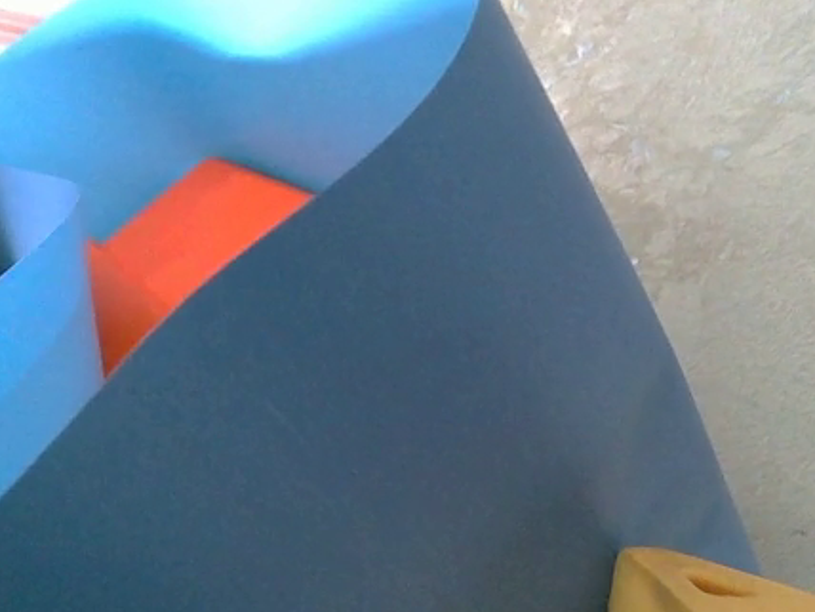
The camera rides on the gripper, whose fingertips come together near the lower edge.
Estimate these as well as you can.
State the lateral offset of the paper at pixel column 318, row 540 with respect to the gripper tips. Left: 0.3 cm
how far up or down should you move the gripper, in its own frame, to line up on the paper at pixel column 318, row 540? Up: 2.2 cm
